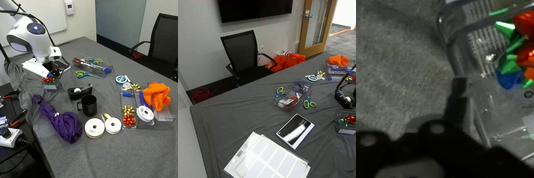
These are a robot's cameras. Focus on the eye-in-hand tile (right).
Which one is closer up, pixel (425, 0) or the green bow located at (511, 63)? -> the green bow located at (511, 63)
distance camera pixel (378, 16) -> 25.9 centimeters
How far is pixel (397, 0) from where the picture was taken? -> 25.5 centimeters
Which one is deeper in the image, pixel (448, 24) or pixel (370, 140)? -> pixel (448, 24)
